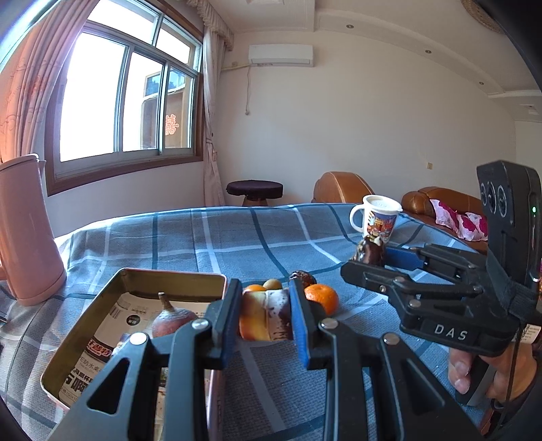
the stem at pixel <165, 302> / the open tin box at pixel <169, 275> distance:
0.06 meters.
the spot at <137, 189> / the spot at <247, 125> distance:
1.60 meters.
the spot at <316, 185> / the small yellow fruit at pixel <272, 284> distance:
1.96 meters.
the spot at <318, 228> / the spot at <233, 106> distance:
2.42 meters.
the spot at <340, 167> / the spot at <134, 85> distance:
2.32 meters.
farther of the open tin box at pixel <169, 275> and the stem at pixel <165, 302>:
The open tin box.
the small yellow fruit at pixel <272, 284> distance from viewpoint:
0.27 meters.
